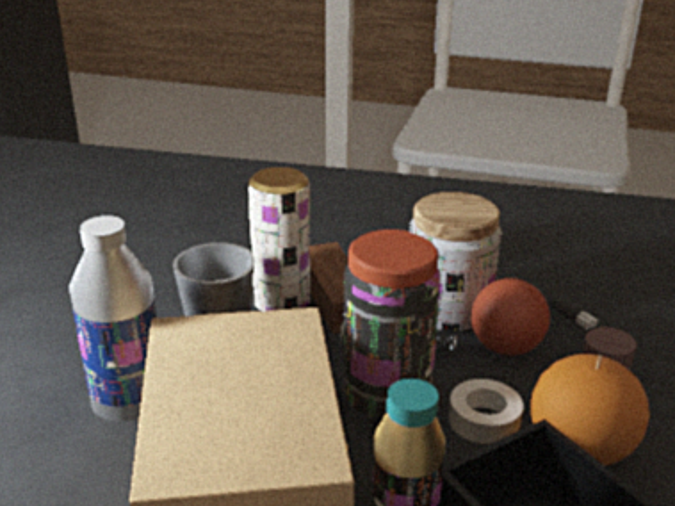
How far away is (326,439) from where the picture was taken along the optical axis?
1.609 ft

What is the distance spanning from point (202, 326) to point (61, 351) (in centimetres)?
18.8

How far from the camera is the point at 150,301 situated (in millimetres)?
607

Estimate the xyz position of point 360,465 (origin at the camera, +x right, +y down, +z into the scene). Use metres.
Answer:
(0.017, 0.157, 0.591)

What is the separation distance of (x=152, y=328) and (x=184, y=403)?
9.3cm

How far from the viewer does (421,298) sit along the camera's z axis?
1.908 feet

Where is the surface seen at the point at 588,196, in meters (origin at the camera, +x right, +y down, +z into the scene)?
(0.312, -0.069, 1.008)

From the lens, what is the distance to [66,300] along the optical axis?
78.7 centimetres

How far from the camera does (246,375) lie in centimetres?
54.6

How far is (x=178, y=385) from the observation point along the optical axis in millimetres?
535

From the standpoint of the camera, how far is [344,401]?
65.6 cm

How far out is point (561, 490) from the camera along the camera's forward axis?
56.6 centimetres

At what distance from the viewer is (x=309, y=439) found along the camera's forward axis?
49.0 cm

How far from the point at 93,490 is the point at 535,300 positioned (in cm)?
38.1

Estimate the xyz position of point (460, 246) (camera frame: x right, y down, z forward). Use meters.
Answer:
(0.106, -0.005, 0.697)
